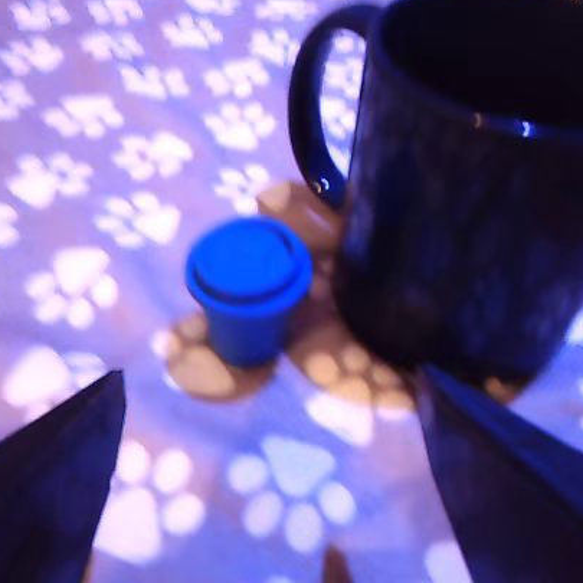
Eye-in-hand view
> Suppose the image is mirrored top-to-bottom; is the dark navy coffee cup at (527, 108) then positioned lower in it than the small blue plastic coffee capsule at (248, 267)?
yes
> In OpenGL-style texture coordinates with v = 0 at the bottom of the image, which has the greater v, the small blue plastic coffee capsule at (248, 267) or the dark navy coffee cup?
the dark navy coffee cup
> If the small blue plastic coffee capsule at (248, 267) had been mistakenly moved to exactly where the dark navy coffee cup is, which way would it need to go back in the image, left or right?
left
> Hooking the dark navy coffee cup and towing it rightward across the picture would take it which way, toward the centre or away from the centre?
away from the centre
